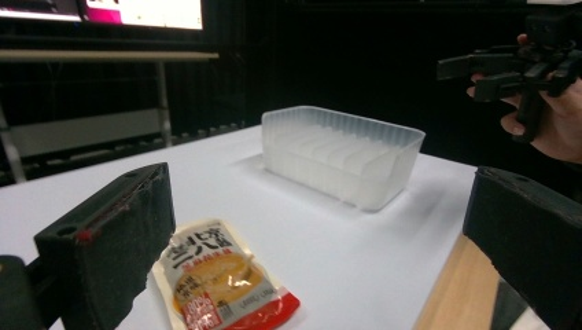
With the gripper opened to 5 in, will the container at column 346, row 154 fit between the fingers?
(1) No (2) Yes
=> (1)
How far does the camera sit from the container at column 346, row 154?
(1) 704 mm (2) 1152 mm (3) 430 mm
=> (3)
